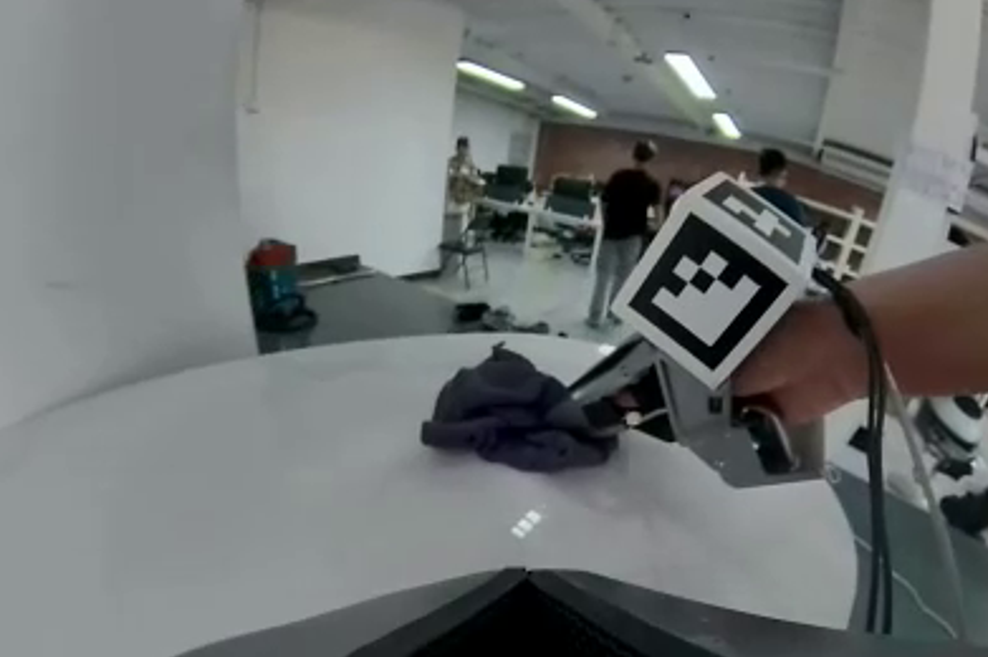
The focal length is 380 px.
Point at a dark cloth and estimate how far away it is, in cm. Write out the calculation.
Position in the image: (504, 410)
Opposite edges: (445, 385), (599, 462)
Span in pixels = √((599 - 445)² + (462 - 385)²) = 172 px
Real span ≈ 12.4 cm
Distance = focal length · real span / span in pixels = 380 · 12.4 / 172 = 27.4 cm
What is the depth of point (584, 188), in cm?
439.2
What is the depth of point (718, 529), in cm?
23.7
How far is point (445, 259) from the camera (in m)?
4.055
